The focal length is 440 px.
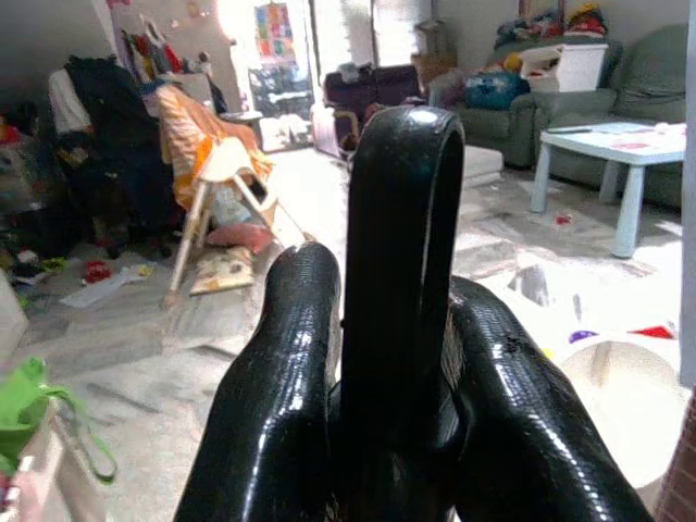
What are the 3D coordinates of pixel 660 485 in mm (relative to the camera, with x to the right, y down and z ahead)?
(480, 349, 694)

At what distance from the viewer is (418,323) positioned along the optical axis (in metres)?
0.067

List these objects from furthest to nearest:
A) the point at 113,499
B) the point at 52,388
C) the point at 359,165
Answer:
the point at 113,499, the point at 52,388, the point at 359,165

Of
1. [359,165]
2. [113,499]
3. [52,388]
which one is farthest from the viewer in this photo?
[113,499]

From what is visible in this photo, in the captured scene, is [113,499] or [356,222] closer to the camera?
[356,222]

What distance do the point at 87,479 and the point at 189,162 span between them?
1171 mm

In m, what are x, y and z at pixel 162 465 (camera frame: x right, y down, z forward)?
(-0.463, 0.500, 1.085)

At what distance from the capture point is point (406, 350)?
0.068 metres

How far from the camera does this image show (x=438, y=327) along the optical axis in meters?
0.071

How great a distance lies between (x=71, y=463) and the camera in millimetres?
808

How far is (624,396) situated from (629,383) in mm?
32

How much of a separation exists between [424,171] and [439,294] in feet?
0.065

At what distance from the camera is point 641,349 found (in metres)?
1.000

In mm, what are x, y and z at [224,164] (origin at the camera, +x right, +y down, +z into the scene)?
(-492, -372, 1718)

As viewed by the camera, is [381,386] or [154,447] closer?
[381,386]

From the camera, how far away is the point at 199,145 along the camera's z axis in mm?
1655

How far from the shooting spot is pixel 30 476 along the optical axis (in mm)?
652

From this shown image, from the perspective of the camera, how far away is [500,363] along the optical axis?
0.216ft

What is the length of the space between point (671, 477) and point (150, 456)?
1.095 meters

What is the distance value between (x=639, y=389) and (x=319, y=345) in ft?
3.888

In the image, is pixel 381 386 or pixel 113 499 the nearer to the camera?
pixel 381 386

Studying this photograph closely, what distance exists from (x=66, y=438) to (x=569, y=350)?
107.1cm

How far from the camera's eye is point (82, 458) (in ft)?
2.919
